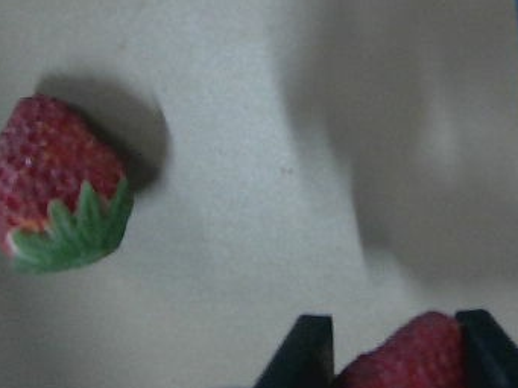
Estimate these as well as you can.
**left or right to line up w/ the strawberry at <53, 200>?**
left

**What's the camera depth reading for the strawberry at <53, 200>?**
about 146 mm

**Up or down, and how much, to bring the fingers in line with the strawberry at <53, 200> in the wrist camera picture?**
up 38 mm

